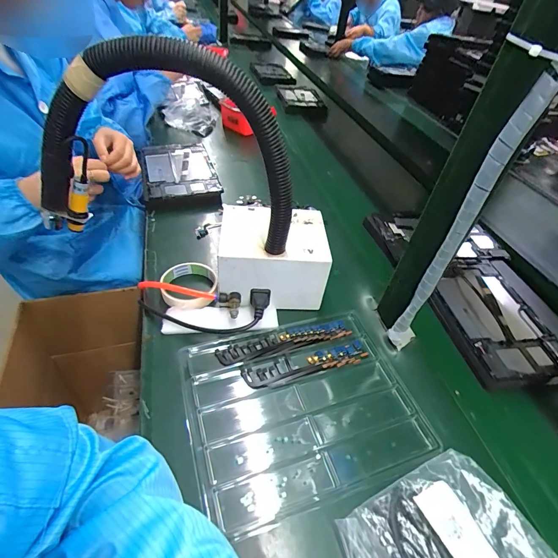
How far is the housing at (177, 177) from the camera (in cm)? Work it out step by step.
Endpoints: (143, 185), (222, 185)
Physical size ≈ 17.6 cm
Size in pixels = 222 - 143 = 79 px
Focal length ≈ 330 px
Depth = focal length * physical size / size in pixels = 330 * 17.6 / 79 = 73.5 cm
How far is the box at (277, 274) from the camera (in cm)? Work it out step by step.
Endpoints: (217, 257), (332, 257)
Physical size ≈ 17.7 cm
Size in pixels = 332 - 217 = 115 px
Depth = focal length * physical size / size in pixels = 330 * 17.7 / 115 = 50.8 cm
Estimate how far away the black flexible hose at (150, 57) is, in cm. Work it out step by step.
Endpoints: (40, 162), (288, 160)
Physical size ≈ 26.8 cm
Size in pixels = sqrt((288 - 40)^2 + (162 - 160)^2) = 248 px
Depth = focal length * physical size / size in pixels = 330 * 26.8 / 248 = 35.7 cm
